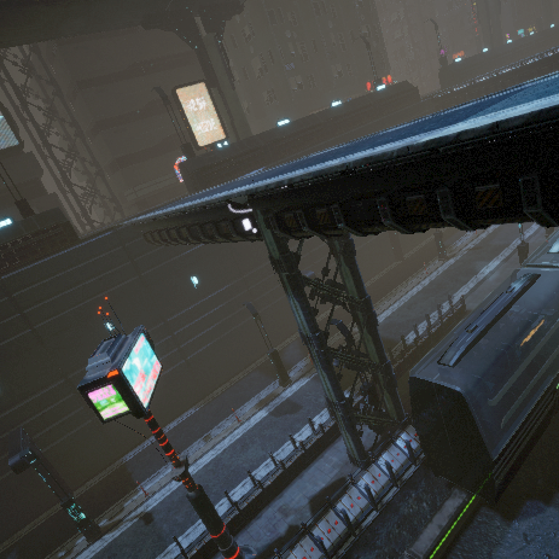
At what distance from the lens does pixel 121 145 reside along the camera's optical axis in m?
31.9

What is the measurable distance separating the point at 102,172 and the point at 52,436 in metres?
20.3

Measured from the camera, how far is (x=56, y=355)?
20613 millimetres

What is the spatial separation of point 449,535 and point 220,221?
1359cm

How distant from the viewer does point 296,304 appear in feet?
43.2

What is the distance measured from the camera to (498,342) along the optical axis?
14.7m

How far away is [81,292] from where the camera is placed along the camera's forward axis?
21.0 metres

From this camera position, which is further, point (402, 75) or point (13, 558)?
point (402, 75)

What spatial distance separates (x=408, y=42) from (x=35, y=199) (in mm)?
75206

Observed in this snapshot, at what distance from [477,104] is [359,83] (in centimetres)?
4390

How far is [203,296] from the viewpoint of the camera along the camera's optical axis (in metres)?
25.4

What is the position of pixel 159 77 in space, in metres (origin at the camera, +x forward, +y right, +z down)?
(33.36, -9.91, -16.68)

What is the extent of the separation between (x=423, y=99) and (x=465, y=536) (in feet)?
117

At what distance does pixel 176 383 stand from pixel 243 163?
15.1 metres

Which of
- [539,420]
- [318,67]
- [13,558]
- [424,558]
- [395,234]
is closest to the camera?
[424,558]

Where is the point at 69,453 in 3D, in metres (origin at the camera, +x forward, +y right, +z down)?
(21.12, -11.59, 9.67)

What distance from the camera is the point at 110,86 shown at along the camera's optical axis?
31288 mm

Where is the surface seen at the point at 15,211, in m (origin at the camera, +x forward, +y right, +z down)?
(28.14, -18.74, -4.71)

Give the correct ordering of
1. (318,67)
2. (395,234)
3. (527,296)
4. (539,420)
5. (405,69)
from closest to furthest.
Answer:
(539,420)
(527,296)
(395,234)
(318,67)
(405,69)

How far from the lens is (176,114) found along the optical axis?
1349 inches

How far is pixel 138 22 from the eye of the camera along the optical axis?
87.6 feet

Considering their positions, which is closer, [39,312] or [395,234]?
[39,312]

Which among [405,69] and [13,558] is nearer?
[13,558]
